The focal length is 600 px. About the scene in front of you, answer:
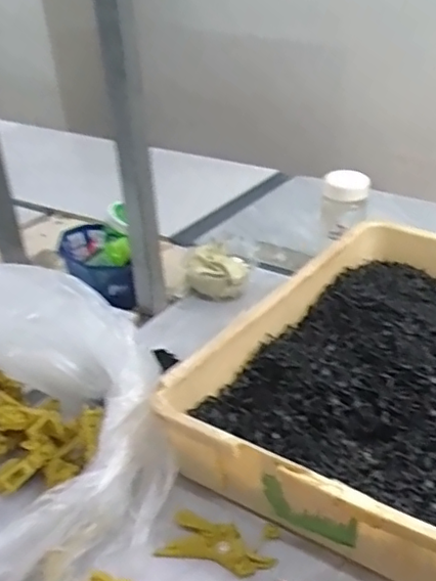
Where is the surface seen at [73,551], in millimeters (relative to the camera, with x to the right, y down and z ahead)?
(-123, 222, 500)

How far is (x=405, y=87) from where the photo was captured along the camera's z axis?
1.955m

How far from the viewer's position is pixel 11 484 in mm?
578

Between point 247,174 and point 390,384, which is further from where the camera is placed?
point 247,174

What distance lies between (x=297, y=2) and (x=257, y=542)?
5.439 ft

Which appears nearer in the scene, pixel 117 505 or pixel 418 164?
pixel 117 505

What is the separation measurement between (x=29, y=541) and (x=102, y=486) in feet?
0.236

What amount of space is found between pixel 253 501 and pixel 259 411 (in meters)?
0.109

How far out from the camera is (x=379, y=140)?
6.768 feet

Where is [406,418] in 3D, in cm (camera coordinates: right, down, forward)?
(19.6, 13.3, 59.9)

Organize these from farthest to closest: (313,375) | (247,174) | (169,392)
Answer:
(247,174)
(313,375)
(169,392)

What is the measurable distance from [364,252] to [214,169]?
2.451 feet

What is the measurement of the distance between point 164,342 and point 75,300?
177 mm

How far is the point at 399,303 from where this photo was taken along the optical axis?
737 millimetres

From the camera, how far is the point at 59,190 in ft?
5.442

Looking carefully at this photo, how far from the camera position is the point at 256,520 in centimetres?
53.3

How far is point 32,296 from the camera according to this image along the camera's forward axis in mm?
646

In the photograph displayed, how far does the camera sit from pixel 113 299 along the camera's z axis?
0.895 meters

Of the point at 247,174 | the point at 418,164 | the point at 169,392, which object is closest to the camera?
the point at 169,392

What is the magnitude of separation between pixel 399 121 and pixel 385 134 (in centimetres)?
6.1

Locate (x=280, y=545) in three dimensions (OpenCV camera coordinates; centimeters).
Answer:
(5.5, 22.8, 51.0)

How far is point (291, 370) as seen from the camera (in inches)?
25.65
